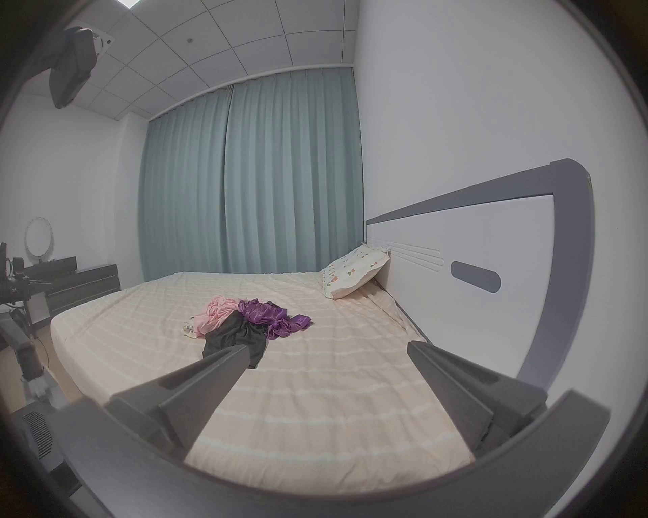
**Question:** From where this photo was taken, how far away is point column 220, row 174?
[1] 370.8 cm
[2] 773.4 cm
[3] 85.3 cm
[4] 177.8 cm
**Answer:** [4]

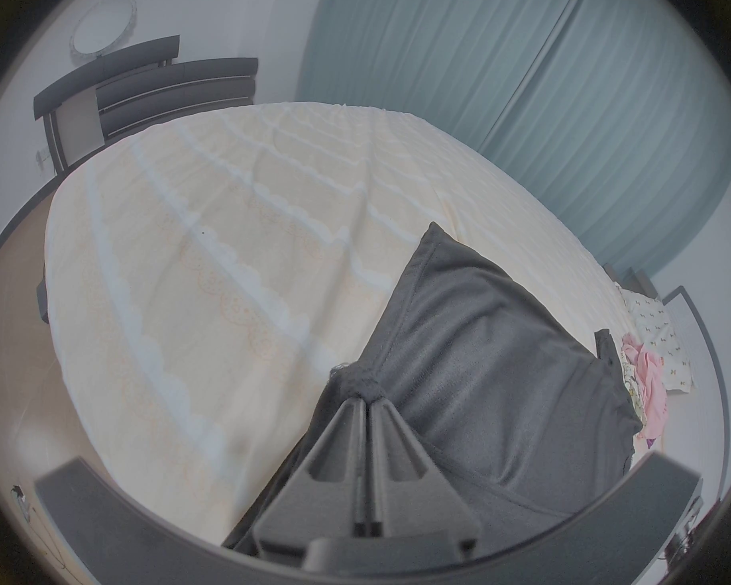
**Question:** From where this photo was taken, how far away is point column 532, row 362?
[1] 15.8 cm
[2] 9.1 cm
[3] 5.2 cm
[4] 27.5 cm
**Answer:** [1]

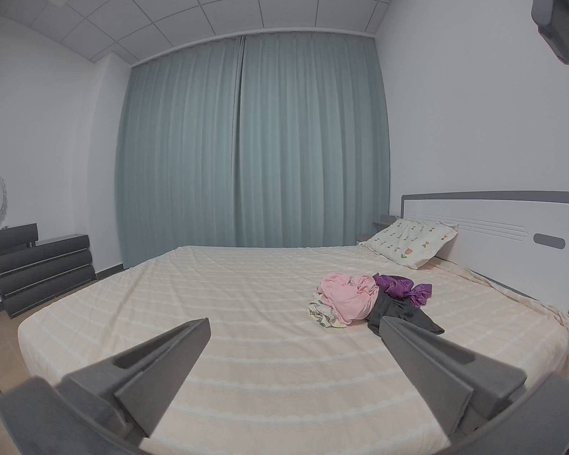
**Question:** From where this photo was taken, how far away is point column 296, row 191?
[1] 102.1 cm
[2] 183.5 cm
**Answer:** [2]

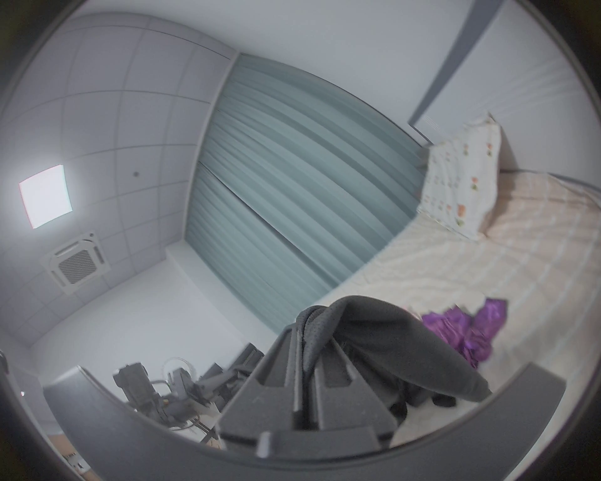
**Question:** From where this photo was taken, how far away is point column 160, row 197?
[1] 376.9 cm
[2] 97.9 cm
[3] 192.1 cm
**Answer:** [3]

